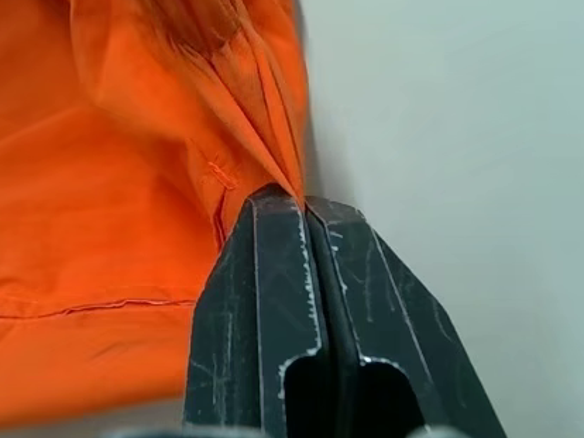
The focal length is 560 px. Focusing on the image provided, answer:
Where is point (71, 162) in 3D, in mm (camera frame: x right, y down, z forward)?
(-74, -19, 183)

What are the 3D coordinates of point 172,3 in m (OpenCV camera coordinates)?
(-0.022, -0.040, 0.099)

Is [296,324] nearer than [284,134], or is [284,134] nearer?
[296,324]

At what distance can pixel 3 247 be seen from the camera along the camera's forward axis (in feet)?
0.550

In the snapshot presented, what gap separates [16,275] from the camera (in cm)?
16.2

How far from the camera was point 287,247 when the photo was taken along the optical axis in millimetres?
69

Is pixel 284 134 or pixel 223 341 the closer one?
pixel 223 341

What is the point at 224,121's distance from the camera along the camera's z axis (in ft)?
0.333

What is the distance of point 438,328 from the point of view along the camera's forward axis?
0.212 ft

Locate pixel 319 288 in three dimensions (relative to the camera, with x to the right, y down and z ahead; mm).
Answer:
(3, 8, 67)

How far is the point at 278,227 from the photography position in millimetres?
72

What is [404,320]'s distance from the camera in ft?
0.210

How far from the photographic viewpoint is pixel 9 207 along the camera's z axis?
17.5cm

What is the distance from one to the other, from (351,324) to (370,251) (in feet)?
0.039

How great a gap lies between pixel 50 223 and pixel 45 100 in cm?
5.2

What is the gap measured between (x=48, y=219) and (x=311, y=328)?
13.8cm

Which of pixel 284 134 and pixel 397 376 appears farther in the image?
pixel 284 134

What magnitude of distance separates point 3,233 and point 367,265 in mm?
142

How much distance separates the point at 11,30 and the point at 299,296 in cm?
20.0

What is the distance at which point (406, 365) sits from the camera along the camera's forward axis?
6.0cm
